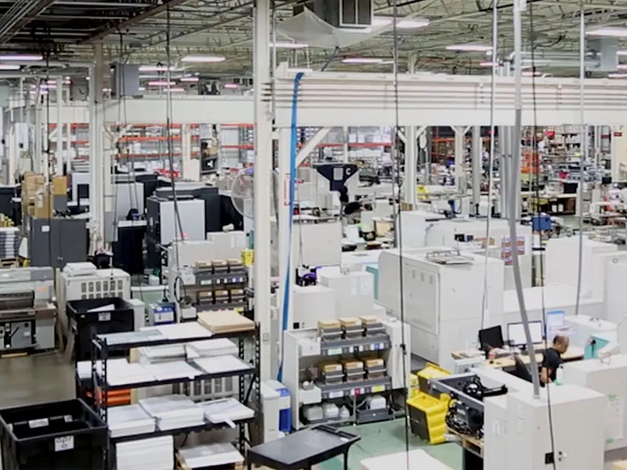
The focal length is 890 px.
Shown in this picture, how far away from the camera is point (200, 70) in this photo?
2655 cm

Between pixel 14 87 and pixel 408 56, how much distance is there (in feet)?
50.6

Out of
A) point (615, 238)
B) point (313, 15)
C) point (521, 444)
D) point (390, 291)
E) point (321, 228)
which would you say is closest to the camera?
point (521, 444)

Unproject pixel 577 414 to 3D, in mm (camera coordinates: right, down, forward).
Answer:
(1714, 1162, 5761)

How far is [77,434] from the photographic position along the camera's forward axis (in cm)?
620

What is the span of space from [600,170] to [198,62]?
14750 millimetres

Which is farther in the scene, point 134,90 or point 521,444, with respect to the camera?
point 134,90

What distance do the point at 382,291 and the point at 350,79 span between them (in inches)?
142

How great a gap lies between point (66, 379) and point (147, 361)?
369 cm

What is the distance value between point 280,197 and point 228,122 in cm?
699

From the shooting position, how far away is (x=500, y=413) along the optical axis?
6050mm

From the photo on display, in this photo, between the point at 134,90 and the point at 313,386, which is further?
the point at 134,90

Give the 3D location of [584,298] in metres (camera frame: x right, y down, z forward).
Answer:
(3.41, 0.79, 11.19)

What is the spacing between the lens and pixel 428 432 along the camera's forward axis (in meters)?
8.54

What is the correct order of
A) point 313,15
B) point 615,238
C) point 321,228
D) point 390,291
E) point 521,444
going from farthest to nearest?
point 615,238, point 321,228, point 390,291, point 313,15, point 521,444

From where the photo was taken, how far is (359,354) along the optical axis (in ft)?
30.9

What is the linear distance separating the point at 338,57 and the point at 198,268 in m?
9.90

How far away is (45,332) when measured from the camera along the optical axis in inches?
469

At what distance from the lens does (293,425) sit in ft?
28.5

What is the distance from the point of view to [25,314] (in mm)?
11737

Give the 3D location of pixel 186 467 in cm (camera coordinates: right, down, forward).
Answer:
(-101, 185, 706)

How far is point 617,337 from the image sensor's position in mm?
8217

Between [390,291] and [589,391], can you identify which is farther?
[390,291]
